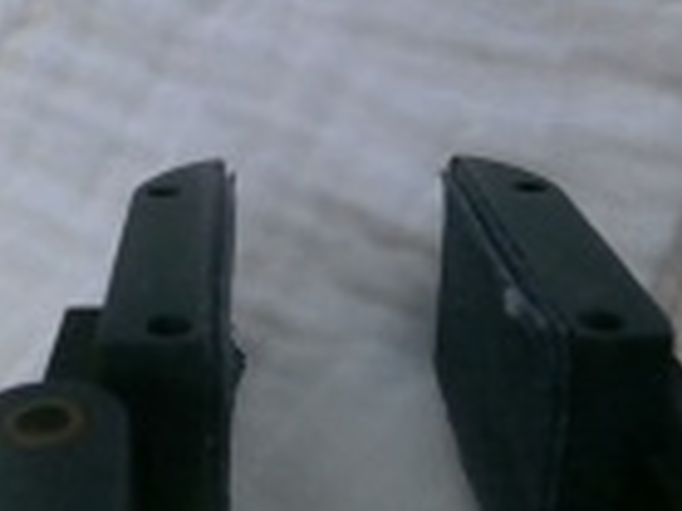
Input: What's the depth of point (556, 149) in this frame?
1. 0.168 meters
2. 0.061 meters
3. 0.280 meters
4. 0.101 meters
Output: 4
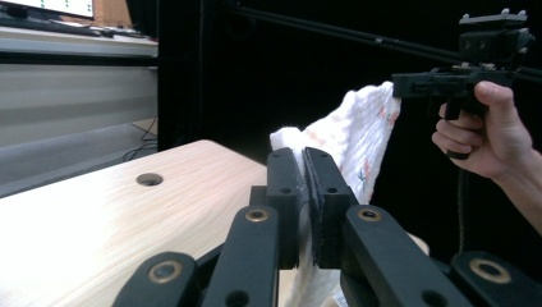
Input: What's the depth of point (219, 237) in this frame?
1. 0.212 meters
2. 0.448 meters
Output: 2
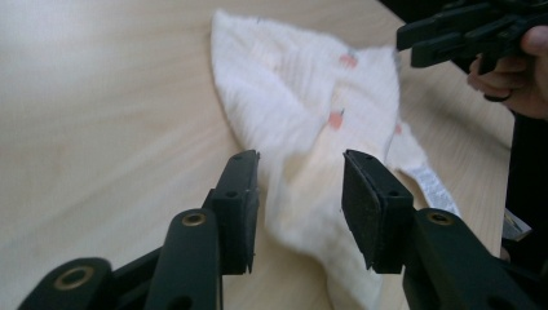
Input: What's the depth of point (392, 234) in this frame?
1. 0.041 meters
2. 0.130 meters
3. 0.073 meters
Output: 3
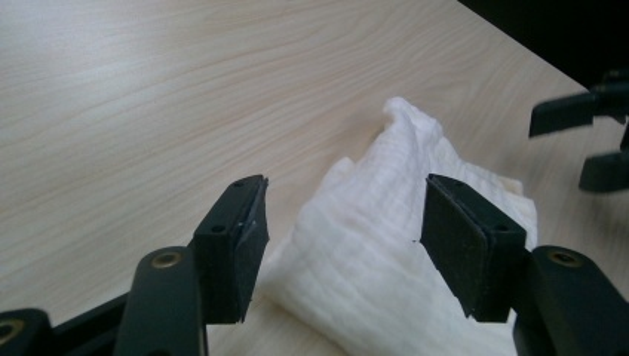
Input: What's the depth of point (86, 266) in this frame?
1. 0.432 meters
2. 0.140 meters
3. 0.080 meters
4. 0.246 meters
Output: 2
